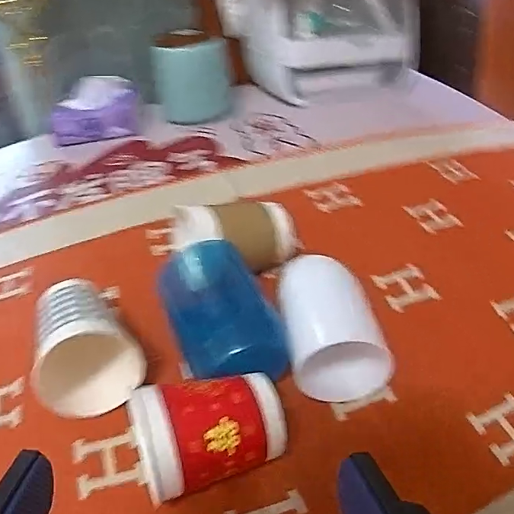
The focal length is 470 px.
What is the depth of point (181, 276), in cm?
33.4
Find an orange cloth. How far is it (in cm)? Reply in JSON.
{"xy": [475, 336], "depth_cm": 32.6}
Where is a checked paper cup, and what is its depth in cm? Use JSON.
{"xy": [83, 348], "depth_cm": 29.9}
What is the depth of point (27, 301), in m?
0.43
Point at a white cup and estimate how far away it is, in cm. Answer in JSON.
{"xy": [330, 327], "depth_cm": 27.5}
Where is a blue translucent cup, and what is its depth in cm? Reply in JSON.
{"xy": [221, 313], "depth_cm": 30.3}
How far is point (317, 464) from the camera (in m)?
0.28
